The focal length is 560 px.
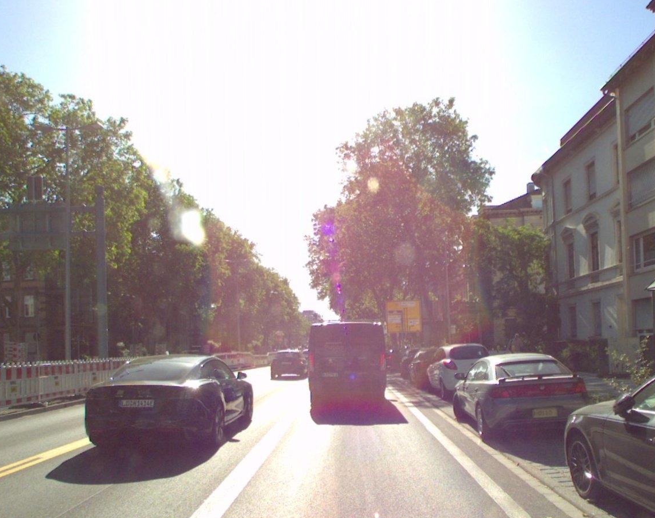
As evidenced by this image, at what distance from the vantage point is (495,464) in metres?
6.85

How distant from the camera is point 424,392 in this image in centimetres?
1742

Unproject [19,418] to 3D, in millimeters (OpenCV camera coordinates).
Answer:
(-6988, 3596, 12523)

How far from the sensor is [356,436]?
30.2 feet

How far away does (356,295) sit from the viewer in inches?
2116

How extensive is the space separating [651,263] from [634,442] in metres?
22.4

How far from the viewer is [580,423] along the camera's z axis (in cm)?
518

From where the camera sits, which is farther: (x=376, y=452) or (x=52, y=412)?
(x=52, y=412)

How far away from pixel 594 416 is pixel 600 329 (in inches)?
1098

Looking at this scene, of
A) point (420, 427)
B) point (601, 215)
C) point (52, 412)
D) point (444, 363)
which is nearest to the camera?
point (420, 427)

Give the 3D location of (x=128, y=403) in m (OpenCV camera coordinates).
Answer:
(-2.69, 1.94, 7.43)

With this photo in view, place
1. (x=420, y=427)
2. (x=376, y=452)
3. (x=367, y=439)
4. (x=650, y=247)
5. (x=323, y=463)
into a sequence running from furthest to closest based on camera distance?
(x=650, y=247) > (x=420, y=427) > (x=367, y=439) > (x=376, y=452) > (x=323, y=463)

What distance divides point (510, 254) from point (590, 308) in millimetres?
6926

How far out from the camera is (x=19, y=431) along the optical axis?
10.3 metres

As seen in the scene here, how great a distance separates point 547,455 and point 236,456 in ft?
14.1

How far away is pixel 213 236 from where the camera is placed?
71303mm

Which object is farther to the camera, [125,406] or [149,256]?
[149,256]

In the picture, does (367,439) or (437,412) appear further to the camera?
(437,412)

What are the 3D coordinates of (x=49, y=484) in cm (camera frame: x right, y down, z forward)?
(-323, 259, 627)

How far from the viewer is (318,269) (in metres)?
58.0

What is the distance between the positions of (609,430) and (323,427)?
6.52m

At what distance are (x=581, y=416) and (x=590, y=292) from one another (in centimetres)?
2826

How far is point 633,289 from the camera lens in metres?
24.4
